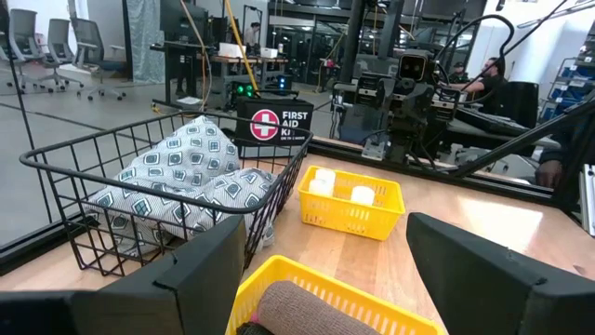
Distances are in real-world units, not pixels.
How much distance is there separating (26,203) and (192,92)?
2.226 metres

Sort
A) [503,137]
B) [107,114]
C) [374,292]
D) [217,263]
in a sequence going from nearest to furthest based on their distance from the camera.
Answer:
[217,263] < [374,292] < [503,137] < [107,114]

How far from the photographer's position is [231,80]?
338.4 centimetres

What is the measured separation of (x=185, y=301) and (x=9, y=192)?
2.359 meters

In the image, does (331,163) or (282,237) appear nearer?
(282,237)

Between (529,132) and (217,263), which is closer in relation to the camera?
(217,263)

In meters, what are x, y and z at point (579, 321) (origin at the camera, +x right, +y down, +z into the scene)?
(0.045, 0.025, 0.049)

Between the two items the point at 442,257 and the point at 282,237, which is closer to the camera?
the point at 442,257

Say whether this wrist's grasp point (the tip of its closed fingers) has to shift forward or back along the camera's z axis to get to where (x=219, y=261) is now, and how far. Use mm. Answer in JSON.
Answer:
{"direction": "back", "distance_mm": 30}

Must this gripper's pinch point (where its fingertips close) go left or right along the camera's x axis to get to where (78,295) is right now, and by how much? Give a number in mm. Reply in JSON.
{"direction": "left", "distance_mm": 37}

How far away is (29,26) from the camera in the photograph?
10.900 feet

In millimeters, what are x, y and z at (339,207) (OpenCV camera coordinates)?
(57, 52, 431)

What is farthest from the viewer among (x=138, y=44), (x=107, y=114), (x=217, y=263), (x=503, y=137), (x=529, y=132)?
(x=138, y=44)

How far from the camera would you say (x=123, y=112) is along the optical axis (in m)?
3.281

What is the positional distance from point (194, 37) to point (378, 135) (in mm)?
3250

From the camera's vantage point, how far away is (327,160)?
29.47 inches

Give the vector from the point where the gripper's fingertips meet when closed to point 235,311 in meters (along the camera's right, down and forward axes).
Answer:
(-0.061, 0.092, 0.128)

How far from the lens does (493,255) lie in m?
0.070

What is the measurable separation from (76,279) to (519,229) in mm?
669

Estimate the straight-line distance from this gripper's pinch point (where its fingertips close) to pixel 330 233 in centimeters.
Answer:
34.6

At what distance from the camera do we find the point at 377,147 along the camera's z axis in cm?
79.8

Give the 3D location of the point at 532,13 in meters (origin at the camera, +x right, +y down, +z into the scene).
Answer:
(2.913, -1.969, 3.735)

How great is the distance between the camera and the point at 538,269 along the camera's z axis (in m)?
0.064

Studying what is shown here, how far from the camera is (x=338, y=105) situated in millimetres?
1156

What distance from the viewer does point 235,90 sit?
3.438 meters

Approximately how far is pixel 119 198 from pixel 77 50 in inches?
167.66

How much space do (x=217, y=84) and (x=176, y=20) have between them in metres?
0.791
